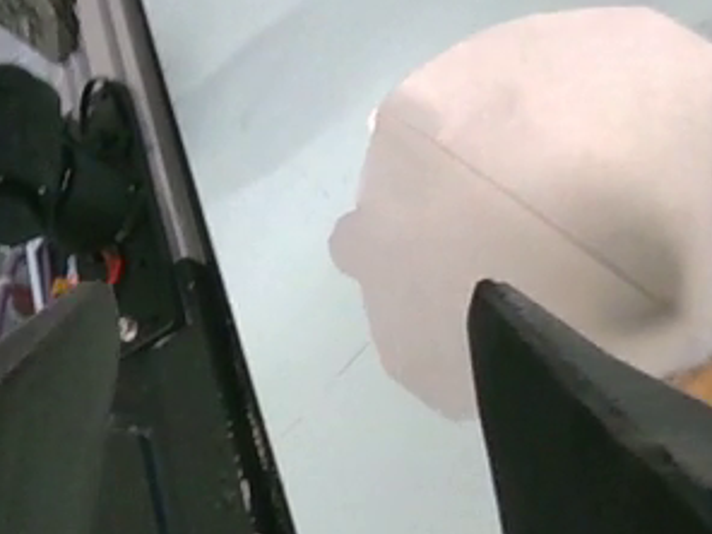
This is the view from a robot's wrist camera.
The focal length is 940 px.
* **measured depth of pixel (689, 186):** 24.7 centimeters
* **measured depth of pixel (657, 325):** 29.0 centimeters
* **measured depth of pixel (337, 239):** 25.2 centimeters
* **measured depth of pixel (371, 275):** 25.3 centimeters
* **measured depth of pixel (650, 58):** 23.7 centimeters
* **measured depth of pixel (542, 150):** 27.1 centimeters
